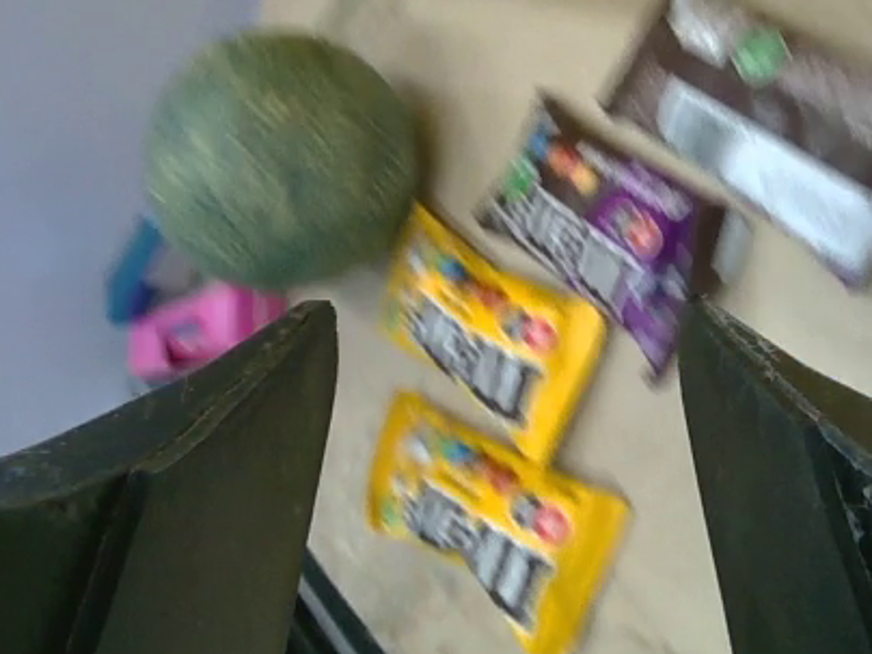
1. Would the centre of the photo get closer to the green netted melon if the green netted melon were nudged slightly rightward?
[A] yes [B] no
A
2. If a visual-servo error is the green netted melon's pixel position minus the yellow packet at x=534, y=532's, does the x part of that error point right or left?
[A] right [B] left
B
